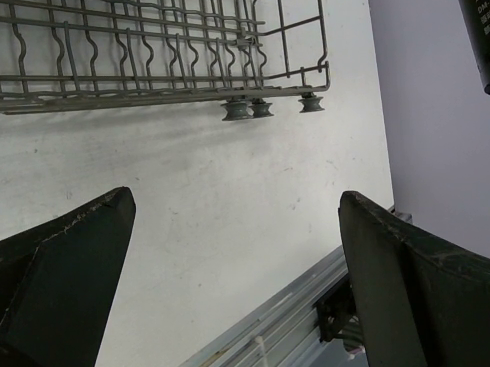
How far forward is the dish rack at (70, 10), measured from the fingertips along where the gripper points in millimeters? Tell me briefly.
Approximately 218 mm.

Do we move right or left to line up with the dish rack? Tell me briefly.
Left.

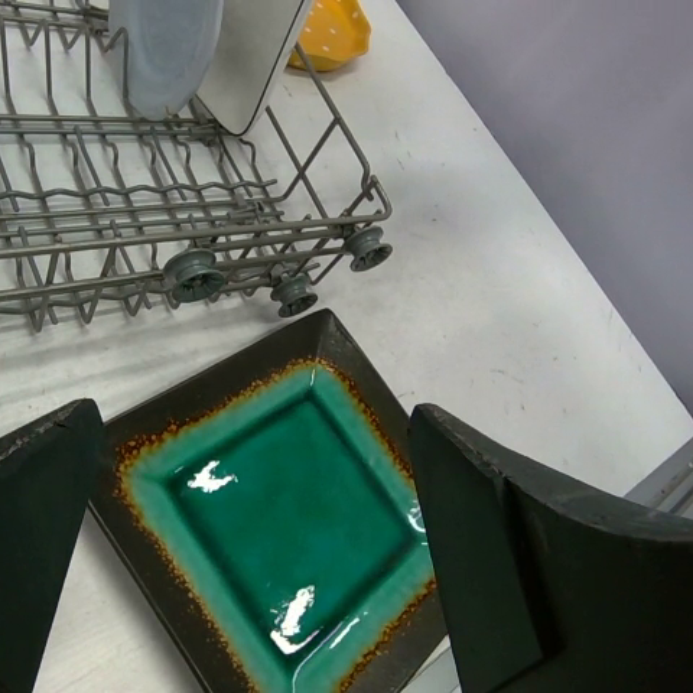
How far forward is the green square plate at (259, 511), measured from the fingertips along where the gripper points in millimeters? Tell me briefly.
Approximately 55 mm.

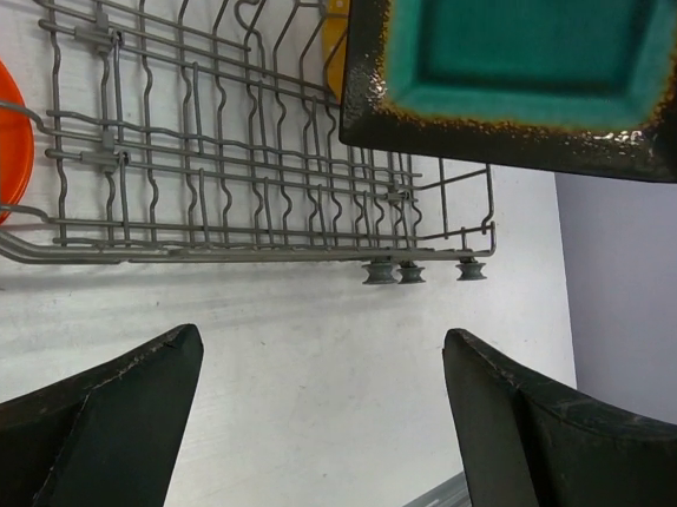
How far forward is the dish rack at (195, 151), measured from the fingertips along where the gripper points in millimeters? Tell me briefly.
Approximately 224 mm.

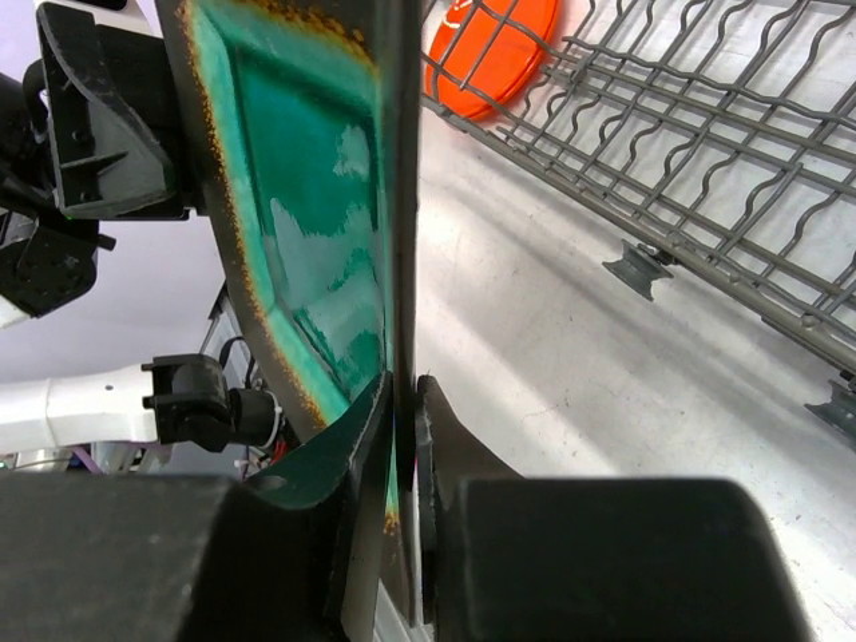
How far forward is the dish rack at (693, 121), measured from the fingertips along where the gripper points in millimeters? Tell me briefly.
Approximately 222 mm.

